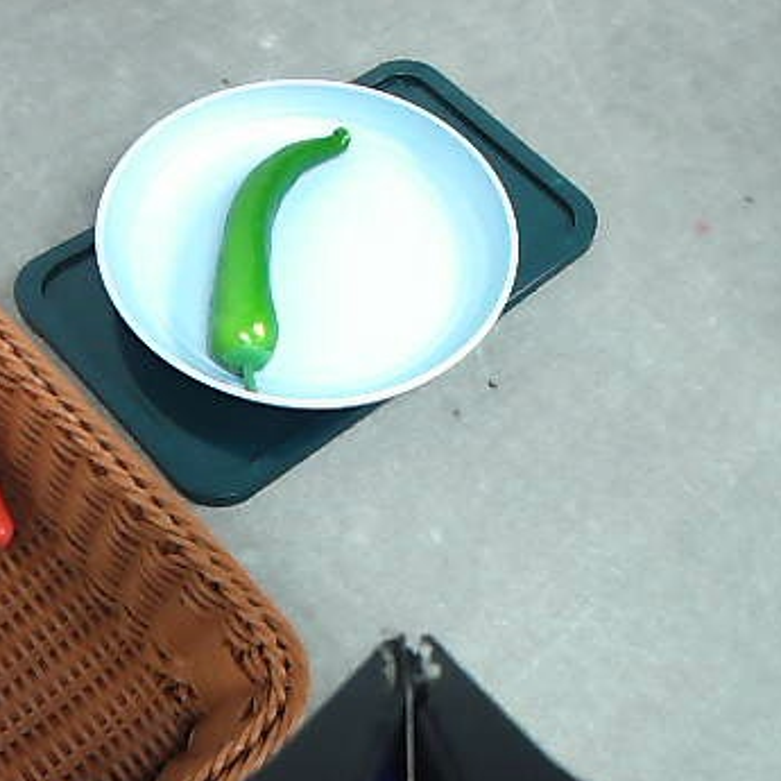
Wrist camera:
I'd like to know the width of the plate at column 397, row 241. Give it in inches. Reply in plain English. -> Measured across, the plate at column 397, row 241 comes to 7.7 inches.
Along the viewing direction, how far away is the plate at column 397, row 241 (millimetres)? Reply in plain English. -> The plate at column 397, row 241 appears at a camera distance of 523 millimetres.
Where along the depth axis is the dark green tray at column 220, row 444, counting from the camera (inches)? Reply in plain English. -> The dark green tray at column 220, row 444 is at a depth of 18.1 inches.
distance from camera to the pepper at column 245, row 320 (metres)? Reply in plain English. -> The distance between the lens and the pepper at column 245, row 320 is 0.455 metres.
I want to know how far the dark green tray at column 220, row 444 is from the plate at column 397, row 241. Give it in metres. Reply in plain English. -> The dark green tray at column 220, row 444 and the plate at column 397, row 241 are 0.146 metres apart.
